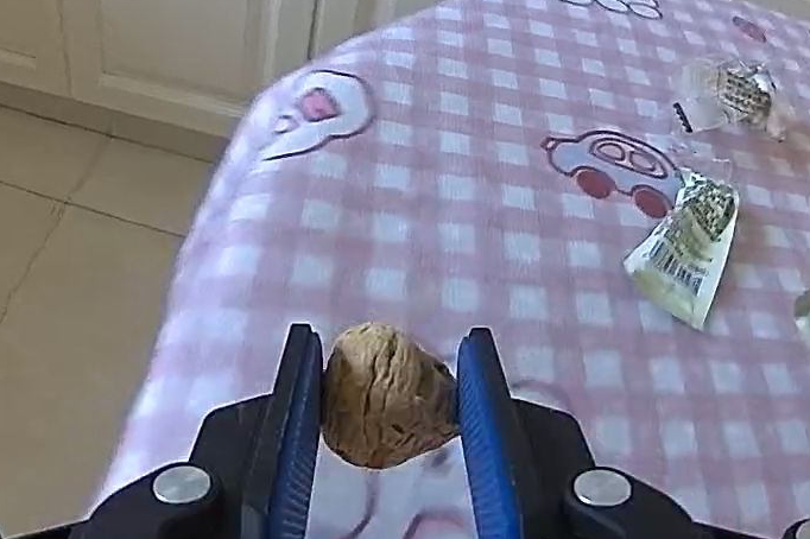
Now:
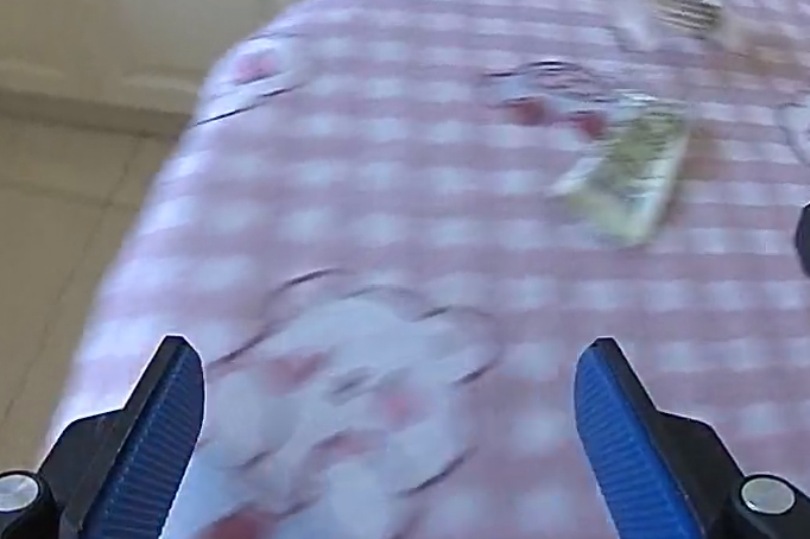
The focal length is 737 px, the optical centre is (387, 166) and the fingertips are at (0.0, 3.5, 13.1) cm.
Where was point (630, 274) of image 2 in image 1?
[691, 355]
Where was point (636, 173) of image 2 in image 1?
[699, 253]
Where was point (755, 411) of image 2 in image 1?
[802, 489]
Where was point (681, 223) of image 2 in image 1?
[734, 306]
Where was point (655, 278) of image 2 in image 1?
[714, 359]
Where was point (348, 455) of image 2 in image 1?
[449, 530]
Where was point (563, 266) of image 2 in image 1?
[629, 343]
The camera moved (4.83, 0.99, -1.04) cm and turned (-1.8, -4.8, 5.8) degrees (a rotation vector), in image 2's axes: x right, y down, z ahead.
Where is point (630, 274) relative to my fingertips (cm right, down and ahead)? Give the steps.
Match in image 1: (691, 355)
Lens distortion: too large to triangulate
Depth by eye ~ 23.4 cm
Right of the camera ~ 8.1 cm
Down from the camera ~ 3.6 cm
Offset = (right, down, depth) - fingertips = (8.1, 3.6, 23.4) - (0.0, 3.5, 13.1) = (8.1, 0.1, 10.3) cm
Between the fingers? no
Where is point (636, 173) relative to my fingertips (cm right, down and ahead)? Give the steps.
Match in image 1: (699, 253)
Lens distortion: too large to triangulate
Depth by eye ~ 26.6 cm
Right of the camera ~ 9.4 cm
Down from the camera ~ 0.2 cm
Offset = (right, down, depth) - fingertips = (9.4, 0.2, 26.6) - (0.0, 3.5, 13.1) = (9.4, -3.3, 13.5) cm
Between the fingers? no
